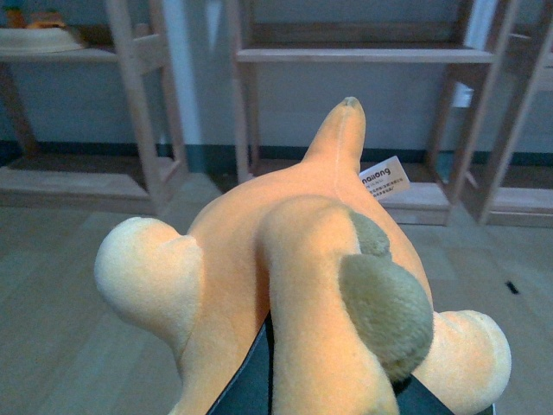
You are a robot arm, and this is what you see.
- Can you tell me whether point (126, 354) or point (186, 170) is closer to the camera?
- Point (126, 354)
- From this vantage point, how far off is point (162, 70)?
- About 45.0 inches
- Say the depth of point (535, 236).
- About 39.6 inches
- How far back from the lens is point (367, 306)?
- About 2.5 inches
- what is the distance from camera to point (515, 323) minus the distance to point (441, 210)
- About -11.8 inches
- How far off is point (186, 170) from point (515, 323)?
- About 44.6 inches
